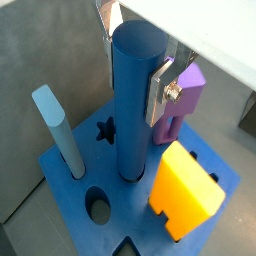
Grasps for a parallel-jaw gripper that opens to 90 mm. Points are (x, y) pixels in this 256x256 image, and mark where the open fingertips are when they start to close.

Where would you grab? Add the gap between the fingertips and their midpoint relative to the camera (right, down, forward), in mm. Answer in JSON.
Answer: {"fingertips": [[150, 150], [221, 241]], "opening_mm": 90, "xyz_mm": [57, 46, 157]}

